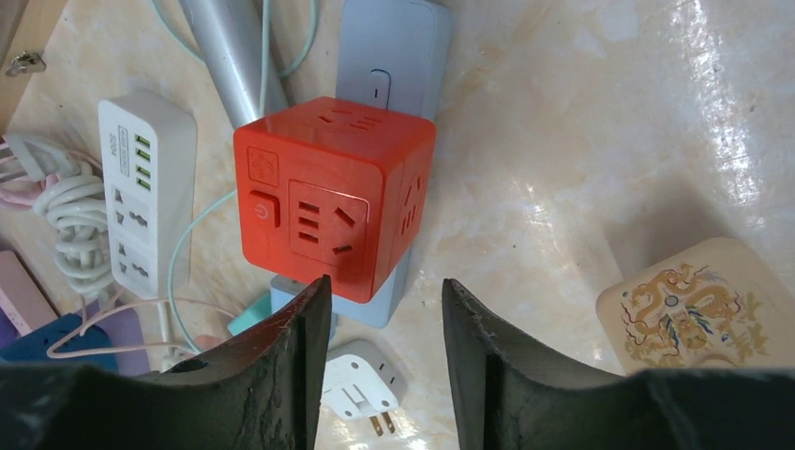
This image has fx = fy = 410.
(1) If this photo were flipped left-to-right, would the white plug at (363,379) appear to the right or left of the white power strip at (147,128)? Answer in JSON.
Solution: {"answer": "left"}
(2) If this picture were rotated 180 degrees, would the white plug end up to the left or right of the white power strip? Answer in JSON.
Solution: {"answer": "left"}
